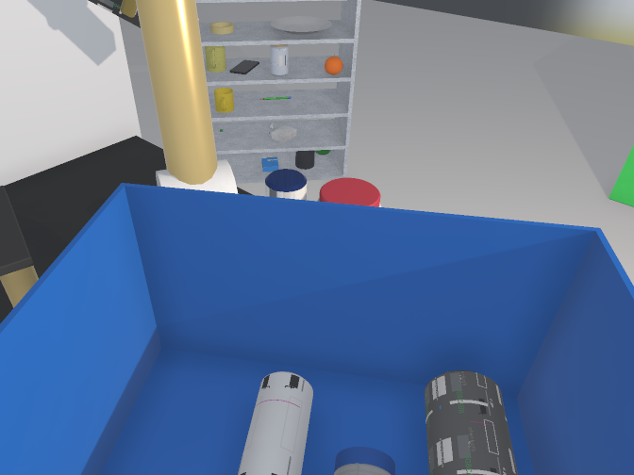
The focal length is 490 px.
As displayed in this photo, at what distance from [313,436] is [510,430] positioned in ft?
0.639

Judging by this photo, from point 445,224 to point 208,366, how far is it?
0.992 feet

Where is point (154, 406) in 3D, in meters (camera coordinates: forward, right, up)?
(0.495, -0.168, -0.174)

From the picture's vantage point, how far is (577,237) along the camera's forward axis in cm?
40.2

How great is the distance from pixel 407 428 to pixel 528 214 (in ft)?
5.750

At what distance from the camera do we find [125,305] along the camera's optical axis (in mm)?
451

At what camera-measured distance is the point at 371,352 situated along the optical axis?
20.22 inches

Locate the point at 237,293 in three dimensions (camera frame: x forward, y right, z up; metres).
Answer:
(0.487, -0.080, -0.056)

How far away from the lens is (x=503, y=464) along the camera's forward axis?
39.8 cm

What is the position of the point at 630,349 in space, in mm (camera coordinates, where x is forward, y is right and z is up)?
(333, 203, -73)

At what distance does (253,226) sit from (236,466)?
0.223 metres

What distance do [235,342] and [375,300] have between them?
0.167 meters

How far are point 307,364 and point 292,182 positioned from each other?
0.219m

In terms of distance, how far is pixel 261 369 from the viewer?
0.538 m

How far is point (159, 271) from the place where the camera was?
1.584ft

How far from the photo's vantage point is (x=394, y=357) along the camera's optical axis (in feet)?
1.687

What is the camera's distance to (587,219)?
203.2cm

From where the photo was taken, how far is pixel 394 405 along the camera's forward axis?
20.14 inches
